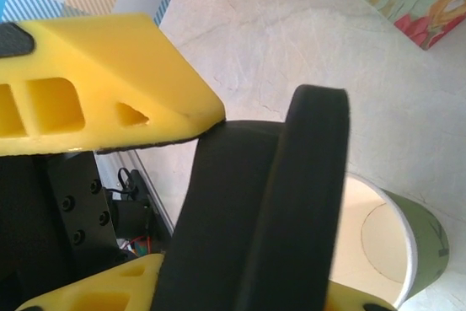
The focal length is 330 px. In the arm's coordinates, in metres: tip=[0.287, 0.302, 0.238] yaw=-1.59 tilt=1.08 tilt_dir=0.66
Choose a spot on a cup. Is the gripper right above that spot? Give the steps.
Cup: pixel (393, 249)
Where the gripper would land: (444, 253)
Error right in the picture ≈ -0.034 m
Error up in the picture ≈ 0.002 m
Picture right, in the arm's axes = (cos(yaw), sin(yaw)) = (cos(-1.59), sin(-1.59)) = (-0.019, -1.000)
Picture up, in the arm's axes = (-sin(yaw), cos(yaw)) = (1.000, -0.019)
Move = error right * picture right + error up * picture up = -0.034 * (-0.019, -1.000) + 0.002 * (1.000, -0.019) = (0.003, 0.034) m
New position = tip + move = (0.287, 0.302) + (0.003, 0.034) = (0.290, 0.336) m
Distance to move = sqrt(0.003^2 + 0.034^2) = 0.034 m
Lined up (within 0.02 m)? 0.034 >= 0.02, so no
